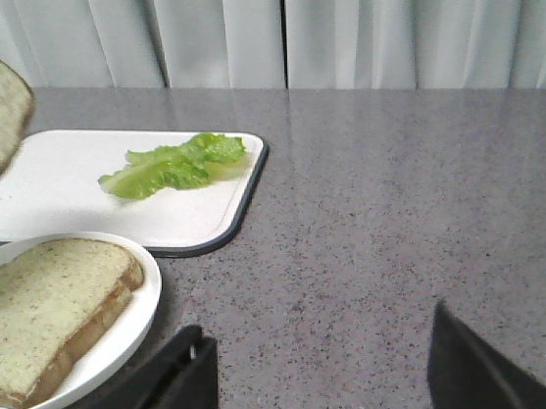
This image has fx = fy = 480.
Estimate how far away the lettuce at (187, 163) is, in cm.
48.6
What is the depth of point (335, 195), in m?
0.494
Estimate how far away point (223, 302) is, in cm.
36.9
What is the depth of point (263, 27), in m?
0.718
